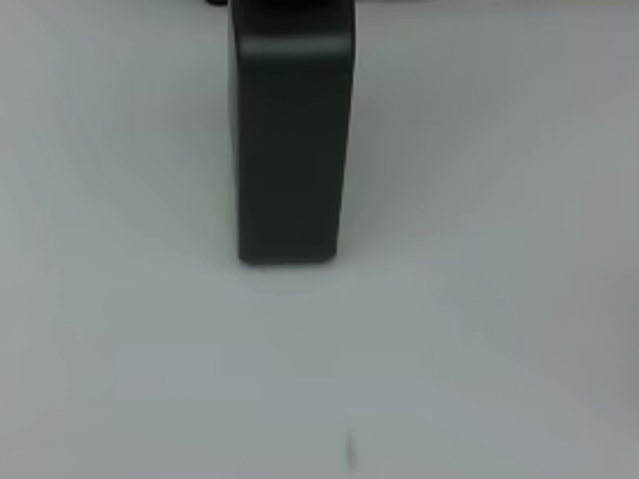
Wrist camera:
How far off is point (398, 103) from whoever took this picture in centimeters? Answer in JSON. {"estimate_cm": 51.4}
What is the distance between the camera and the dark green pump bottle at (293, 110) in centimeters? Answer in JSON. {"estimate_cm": 40.1}
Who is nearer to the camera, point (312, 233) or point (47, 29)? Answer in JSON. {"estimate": "point (312, 233)"}
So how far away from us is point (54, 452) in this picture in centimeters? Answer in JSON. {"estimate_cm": 41.8}
